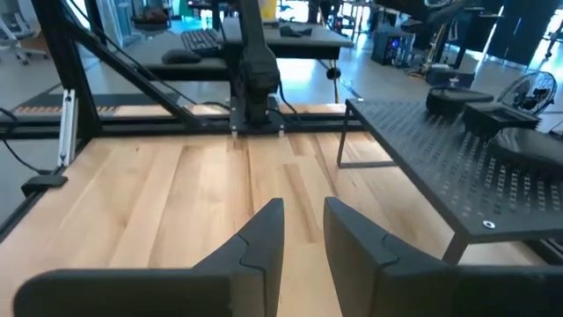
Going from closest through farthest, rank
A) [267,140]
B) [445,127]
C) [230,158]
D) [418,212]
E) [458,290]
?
[458,290] < [445,127] < [418,212] < [230,158] < [267,140]

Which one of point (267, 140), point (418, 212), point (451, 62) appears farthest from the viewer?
point (451, 62)

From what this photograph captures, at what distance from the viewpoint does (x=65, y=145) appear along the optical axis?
535mm

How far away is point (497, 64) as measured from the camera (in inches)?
190.41

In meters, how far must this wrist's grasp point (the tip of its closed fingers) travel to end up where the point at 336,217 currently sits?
0.023

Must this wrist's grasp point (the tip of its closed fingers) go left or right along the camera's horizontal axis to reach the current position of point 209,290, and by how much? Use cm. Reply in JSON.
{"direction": "left", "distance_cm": 1.9}

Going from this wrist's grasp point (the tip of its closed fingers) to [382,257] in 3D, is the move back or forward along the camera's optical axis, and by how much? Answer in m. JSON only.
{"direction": "back", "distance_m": 0.046}

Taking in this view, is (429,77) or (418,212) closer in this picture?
(418,212)

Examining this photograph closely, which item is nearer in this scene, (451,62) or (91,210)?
(91,210)

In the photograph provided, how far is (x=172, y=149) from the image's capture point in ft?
1.943

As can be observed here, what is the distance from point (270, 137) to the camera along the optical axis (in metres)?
0.652

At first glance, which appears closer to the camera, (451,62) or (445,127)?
(445,127)

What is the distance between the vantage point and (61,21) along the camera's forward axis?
1.625 ft

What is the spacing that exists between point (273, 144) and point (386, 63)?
15.008ft

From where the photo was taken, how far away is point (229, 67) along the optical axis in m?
0.939

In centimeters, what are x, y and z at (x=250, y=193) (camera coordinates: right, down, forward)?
(-4.8, 5.5, 48.0)

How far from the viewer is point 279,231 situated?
0.076 m

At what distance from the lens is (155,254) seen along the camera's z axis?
0.366 metres

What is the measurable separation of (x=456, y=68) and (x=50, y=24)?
4.748 metres

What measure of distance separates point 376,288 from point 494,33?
5.840 m

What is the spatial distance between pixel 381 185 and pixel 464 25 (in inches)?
177.15

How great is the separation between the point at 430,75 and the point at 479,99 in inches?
156.29

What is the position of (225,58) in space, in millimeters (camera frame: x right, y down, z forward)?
(-178, -339, 947)

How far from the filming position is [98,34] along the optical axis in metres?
0.552

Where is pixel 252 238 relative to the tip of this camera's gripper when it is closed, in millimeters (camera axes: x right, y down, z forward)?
(-17, 1, -38)

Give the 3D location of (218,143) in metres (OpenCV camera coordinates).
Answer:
(-0.132, -0.038, 0.622)

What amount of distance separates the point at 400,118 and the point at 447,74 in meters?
4.067
